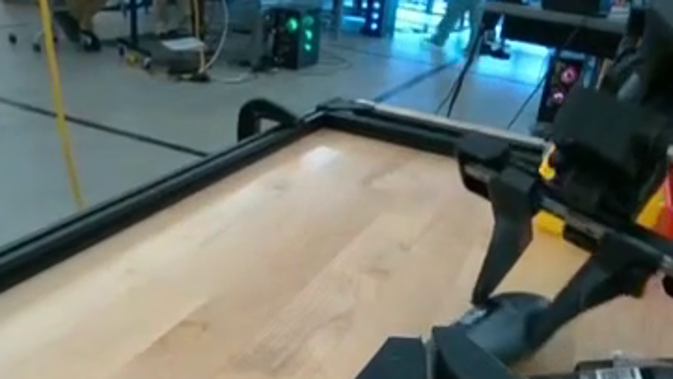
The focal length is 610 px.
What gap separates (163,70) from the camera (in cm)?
435.9

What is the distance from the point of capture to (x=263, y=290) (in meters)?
0.43

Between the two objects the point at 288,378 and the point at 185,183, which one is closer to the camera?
the point at 288,378

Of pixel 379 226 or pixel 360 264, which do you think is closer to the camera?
pixel 360 264

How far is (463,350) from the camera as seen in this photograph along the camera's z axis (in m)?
0.09

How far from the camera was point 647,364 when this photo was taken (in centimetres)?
32.8

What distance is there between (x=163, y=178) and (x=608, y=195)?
375 millimetres

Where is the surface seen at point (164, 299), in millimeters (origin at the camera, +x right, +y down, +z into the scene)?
(-115, 74, 407)

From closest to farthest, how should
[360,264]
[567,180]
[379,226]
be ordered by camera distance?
1. [567,180]
2. [360,264]
3. [379,226]

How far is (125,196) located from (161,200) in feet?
0.10

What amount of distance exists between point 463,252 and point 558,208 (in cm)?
14.8

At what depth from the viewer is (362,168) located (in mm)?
682

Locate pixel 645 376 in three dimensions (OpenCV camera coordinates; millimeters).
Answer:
(171, 102, 316)

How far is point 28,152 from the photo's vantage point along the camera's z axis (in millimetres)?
2793

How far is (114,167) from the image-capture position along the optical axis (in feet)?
8.66

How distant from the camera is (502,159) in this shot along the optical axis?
39.4 centimetres

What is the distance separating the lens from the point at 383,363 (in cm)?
8.7

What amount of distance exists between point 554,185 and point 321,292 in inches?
6.97

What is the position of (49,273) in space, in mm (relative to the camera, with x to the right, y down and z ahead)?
(-199, 59, 423)

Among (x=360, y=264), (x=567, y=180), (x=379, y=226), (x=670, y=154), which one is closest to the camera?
(x=670, y=154)

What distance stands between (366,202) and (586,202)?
0.878 ft

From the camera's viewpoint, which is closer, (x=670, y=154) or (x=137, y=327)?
(x=670, y=154)

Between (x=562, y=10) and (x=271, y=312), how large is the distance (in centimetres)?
105.8
